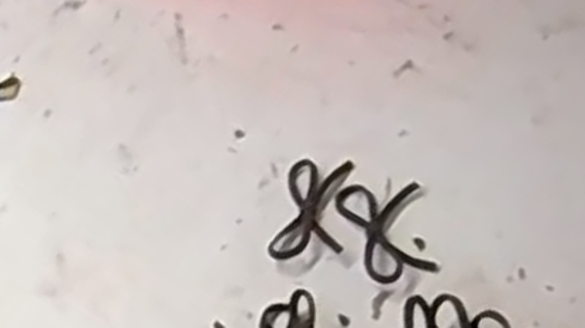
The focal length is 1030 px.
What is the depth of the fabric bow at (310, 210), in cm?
54.2
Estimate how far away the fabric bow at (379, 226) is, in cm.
52.9
